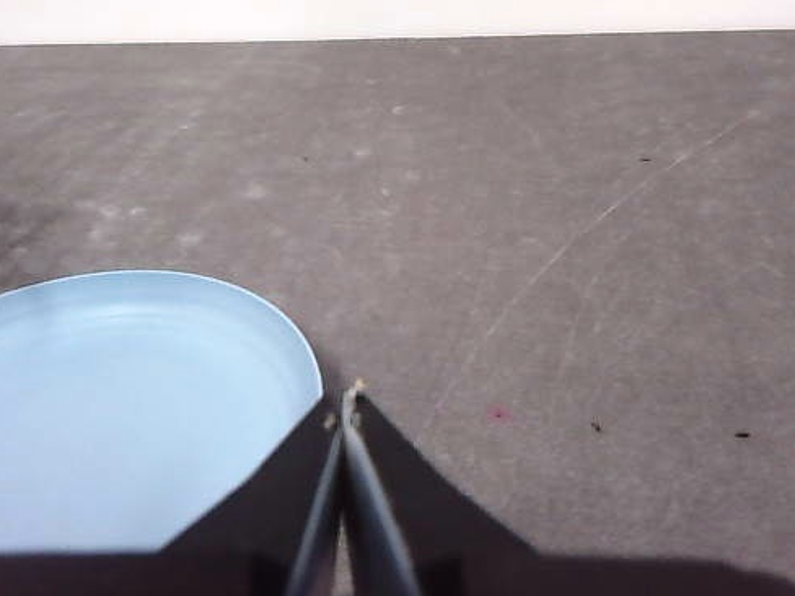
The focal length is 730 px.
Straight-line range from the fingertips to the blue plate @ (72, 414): 0.208 m.
